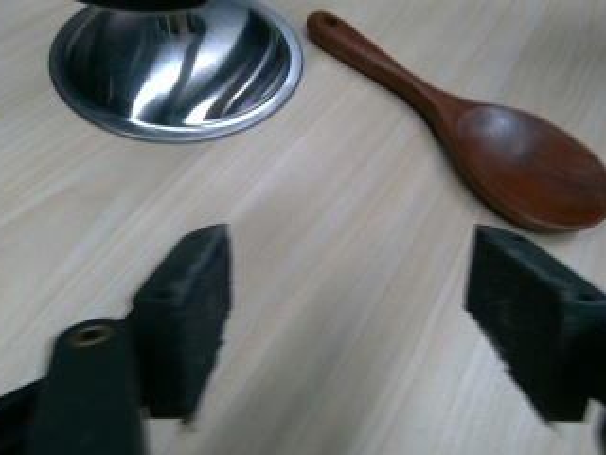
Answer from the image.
(1) Distance of point (576, 285) from the lens? [cm] Tell me briefly.
Solution: 7.2 cm or so.
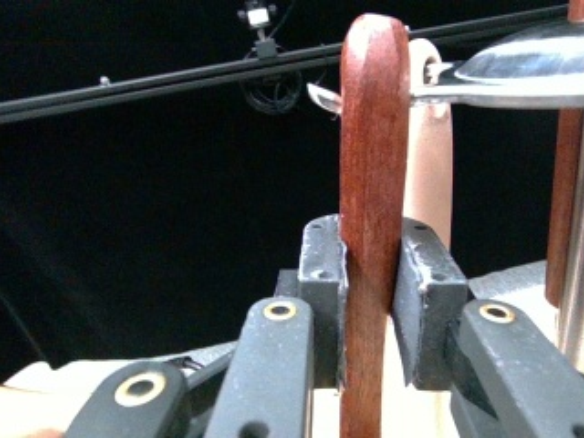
(2) Distance of point (172, 271) from the lens? [cm] Tell me briefly.
Solution: 119.0 cm or so.
